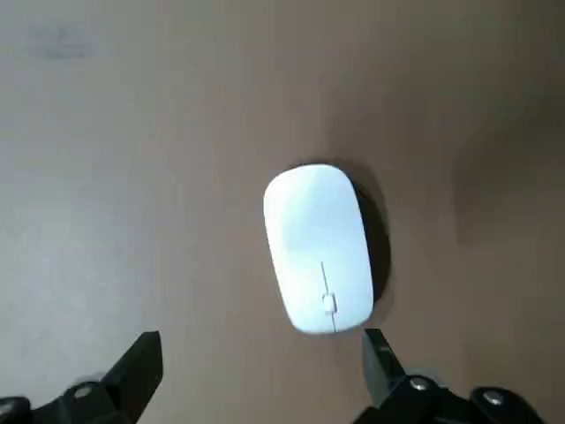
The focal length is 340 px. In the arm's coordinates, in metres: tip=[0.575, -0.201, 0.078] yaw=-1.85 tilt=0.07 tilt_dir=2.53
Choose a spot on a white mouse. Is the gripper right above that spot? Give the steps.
White mouse: pixel (311, 207)
Spot straight below the gripper: (274, 271)
Gap right in the image ≈ 0.024 m
Gap up in the image ≈ 0.048 m
Image right, in the arm's axes = (cos(yaw), sin(yaw)) = (cos(-1.85), sin(-1.85)) = (-0.276, -0.961)
Image up, in the arm's axes = (-sin(yaw), cos(yaw)) = (0.961, -0.276)
Move = gap right × image right + gap up × image up = 0.024 × (-0.276, -0.961) + 0.048 × (0.961, -0.276) = (0.040, -0.036) m
Target = tip + move = (0.575, -0.201) + (0.040, -0.036) = (0.615, -0.237) m
Length of the move = √(0.040² + (-0.036)²) = 0.054 m
Lined up (within 0.02 m)? 0.054 ≥ 0.02, so no
